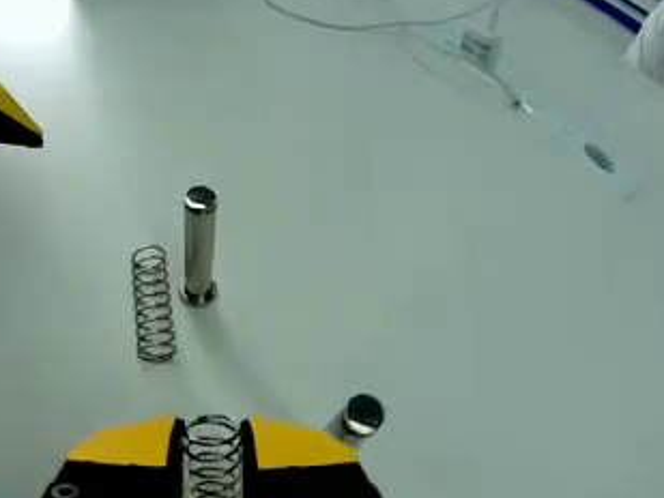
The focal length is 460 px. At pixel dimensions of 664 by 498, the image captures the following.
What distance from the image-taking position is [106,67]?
0.303 m

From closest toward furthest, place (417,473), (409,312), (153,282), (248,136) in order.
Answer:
(417,473) < (153,282) < (409,312) < (248,136)

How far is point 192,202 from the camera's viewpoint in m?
0.145

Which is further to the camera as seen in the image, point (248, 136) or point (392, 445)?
point (248, 136)

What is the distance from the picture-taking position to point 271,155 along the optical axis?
266 millimetres

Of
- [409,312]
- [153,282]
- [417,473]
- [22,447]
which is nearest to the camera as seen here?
[22,447]

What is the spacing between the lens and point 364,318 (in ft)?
0.666

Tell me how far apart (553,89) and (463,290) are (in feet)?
1.218

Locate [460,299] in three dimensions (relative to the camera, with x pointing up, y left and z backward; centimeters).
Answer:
(-2.6, -6.6, -22.3)

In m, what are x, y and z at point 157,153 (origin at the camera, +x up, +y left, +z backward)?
(0.056, 0.101, -0.245)

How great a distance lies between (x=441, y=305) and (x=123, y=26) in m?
0.373

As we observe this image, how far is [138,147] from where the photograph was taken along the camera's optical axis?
0.246 meters

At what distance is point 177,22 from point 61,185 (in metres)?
0.254

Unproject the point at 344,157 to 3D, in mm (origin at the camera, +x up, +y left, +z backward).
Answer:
(57, -9, -280)

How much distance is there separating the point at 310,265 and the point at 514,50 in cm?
48.4

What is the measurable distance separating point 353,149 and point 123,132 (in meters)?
0.148

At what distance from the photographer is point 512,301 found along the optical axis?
231mm

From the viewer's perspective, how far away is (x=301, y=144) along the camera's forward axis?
27.9cm

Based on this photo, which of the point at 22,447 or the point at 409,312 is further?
the point at 409,312

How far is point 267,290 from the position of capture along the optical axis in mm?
201

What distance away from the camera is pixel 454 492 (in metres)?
0.157

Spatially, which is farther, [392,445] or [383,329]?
[383,329]

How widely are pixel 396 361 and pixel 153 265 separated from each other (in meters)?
0.117
